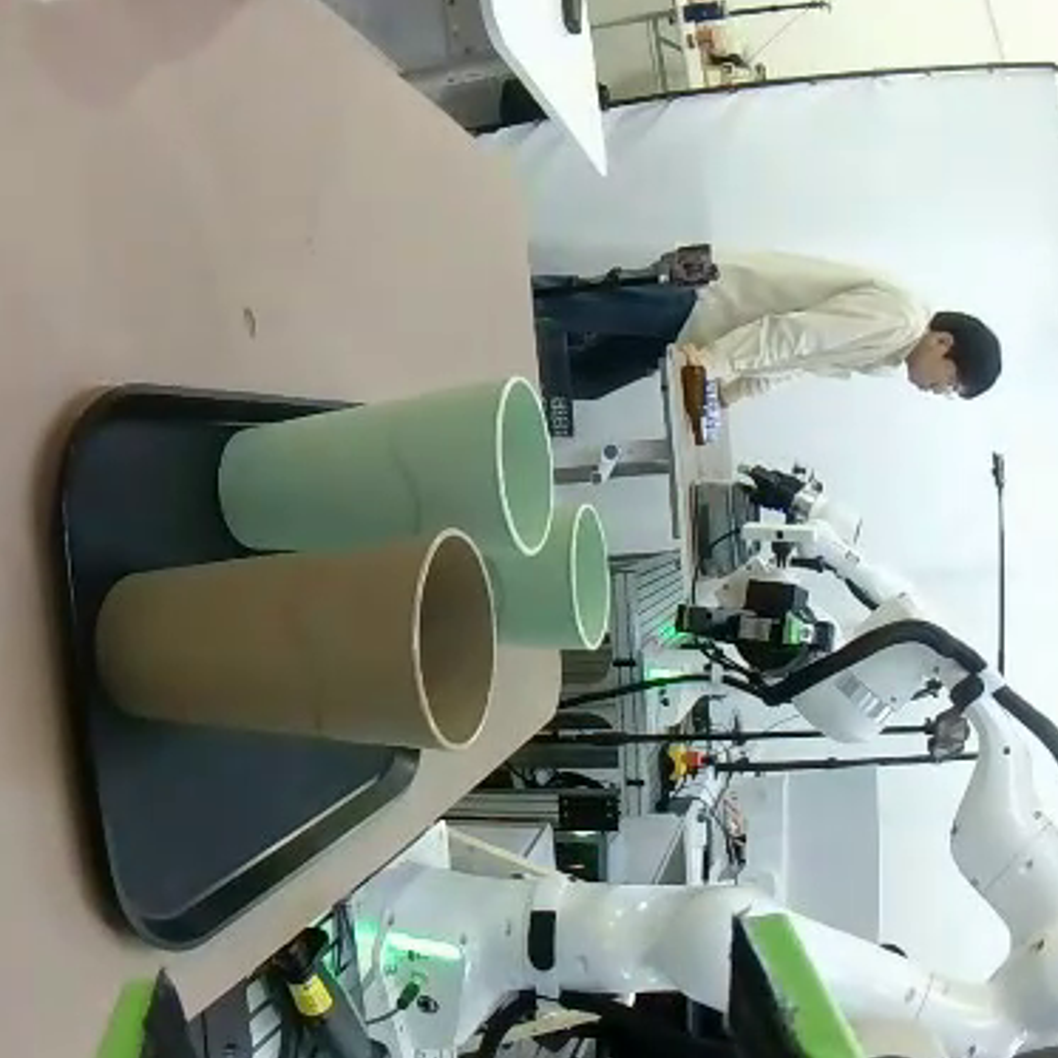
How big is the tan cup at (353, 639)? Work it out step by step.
Real size ≈ 17.1 cm
Endpoints: (97, 639), (494, 639)
Apparent size = 494 − 97 = 397 px
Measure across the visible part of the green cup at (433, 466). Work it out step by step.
Real size ≈ 17.0 cm
Endpoints: (219, 466), (551, 466)
Apparent size = 551 − 219 = 332 px
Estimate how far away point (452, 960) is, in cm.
94.1
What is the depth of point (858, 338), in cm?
247.5
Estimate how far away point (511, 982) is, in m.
0.948
